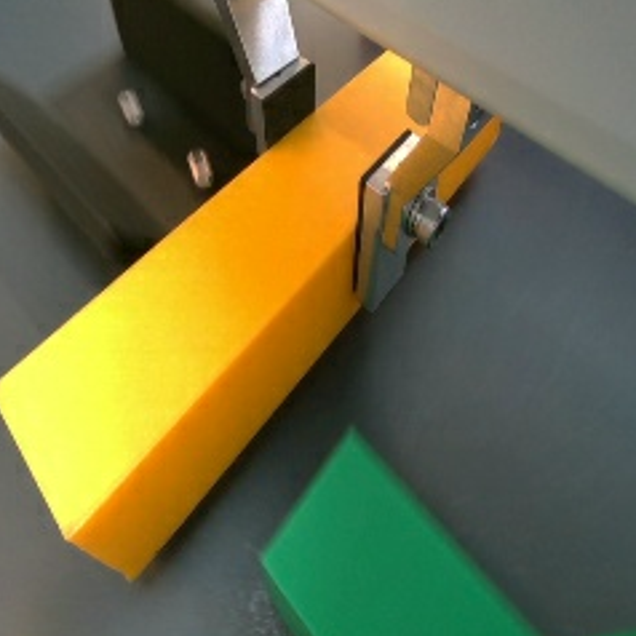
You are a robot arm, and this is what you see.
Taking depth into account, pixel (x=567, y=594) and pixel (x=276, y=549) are 0.099 m apart.
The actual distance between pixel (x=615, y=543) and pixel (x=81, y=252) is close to 0.216 m.
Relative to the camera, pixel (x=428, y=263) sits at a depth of 0.182 m.
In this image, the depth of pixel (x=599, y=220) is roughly 0.198 m.
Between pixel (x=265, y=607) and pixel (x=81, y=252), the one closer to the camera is pixel (x=265, y=607).
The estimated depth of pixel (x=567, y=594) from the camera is 0.128 m.
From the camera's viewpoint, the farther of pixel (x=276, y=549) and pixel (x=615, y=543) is pixel (x=615, y=543).
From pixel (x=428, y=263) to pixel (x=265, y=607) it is 0.120 m.
